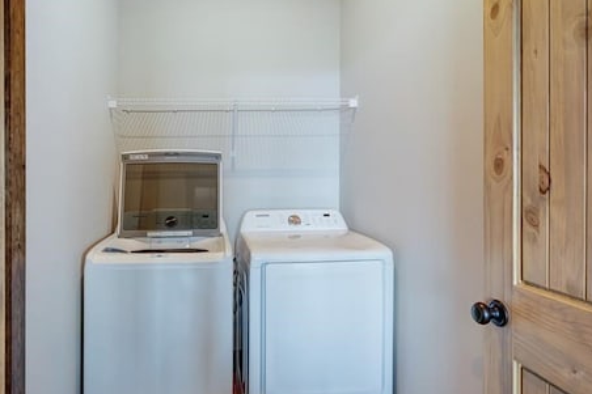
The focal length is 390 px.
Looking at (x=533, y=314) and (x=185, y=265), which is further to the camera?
(x=185, y=265)

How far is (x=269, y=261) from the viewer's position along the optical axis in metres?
1.71

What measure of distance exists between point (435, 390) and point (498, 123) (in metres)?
1.09

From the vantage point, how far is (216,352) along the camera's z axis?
5.43ft

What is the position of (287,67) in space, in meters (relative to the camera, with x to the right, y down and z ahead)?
(-0.06, -0.83, 2.50)

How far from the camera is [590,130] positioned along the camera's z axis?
0.74 metres

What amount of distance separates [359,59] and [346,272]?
1212 millimetres

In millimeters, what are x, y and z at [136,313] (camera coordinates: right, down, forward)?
(-660, 480, 1579)

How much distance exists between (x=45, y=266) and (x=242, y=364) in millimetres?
1131

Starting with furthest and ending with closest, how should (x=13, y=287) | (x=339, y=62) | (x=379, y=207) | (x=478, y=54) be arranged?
(x=339, y=62), (x=379, y=207), (x=478, y=54), (x=13, y=287)

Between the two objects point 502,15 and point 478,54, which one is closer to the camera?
point 502,15

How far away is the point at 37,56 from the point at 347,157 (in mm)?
1741

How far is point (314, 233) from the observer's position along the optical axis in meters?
2.29

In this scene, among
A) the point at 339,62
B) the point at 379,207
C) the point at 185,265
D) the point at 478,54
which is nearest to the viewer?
the point at 478,54

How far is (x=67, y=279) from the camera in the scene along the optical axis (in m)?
1.45

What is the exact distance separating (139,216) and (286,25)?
4.95 ft

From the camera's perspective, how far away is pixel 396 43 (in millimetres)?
1818

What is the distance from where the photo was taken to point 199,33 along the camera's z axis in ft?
7.82

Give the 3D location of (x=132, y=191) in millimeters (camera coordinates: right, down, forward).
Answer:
(-854, -28, 1971)

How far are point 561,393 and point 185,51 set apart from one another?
233 centimetres

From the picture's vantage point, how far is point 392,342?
6.11 feet

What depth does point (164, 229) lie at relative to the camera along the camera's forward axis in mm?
1956

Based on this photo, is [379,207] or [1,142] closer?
[1,142]
